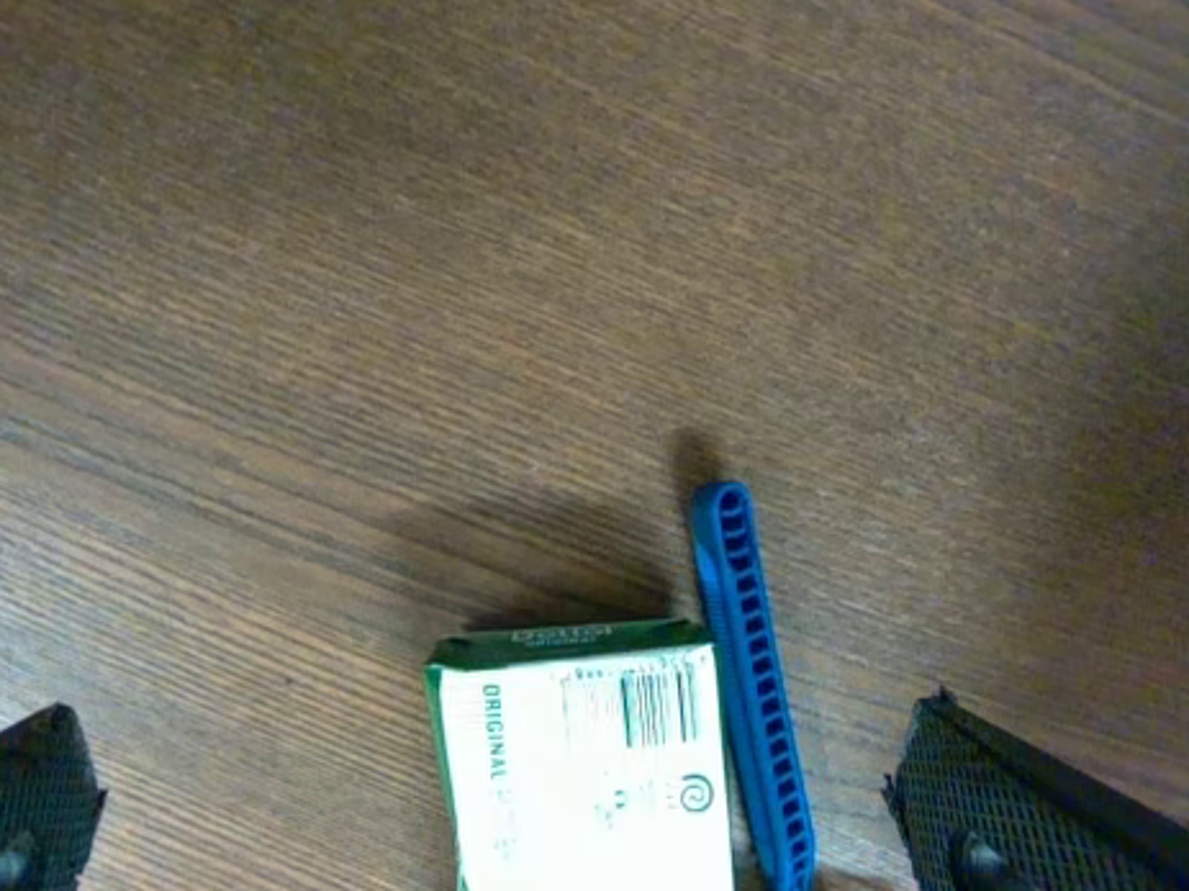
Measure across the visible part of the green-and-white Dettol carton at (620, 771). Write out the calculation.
Physical size ≈ 5.2 cm
Edge pixels: (444, 784), (723, 764)
Size in the image = √((723 − 444)² + (784 − 764)²) = 280 px
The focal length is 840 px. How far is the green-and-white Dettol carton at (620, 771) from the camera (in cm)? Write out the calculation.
Distance = focal length × physical size ÷ size in the image = 840 × 5.2 ÷ 280 = 15.6 cm
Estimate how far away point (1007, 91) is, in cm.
18.2
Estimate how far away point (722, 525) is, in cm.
17.5
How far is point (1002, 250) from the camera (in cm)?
18.3
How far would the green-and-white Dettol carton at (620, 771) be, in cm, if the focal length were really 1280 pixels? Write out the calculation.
Distance = focal length × physical size ÷ size in the image = 1280 × 5.2 ÷ 280 = 23.8 cm
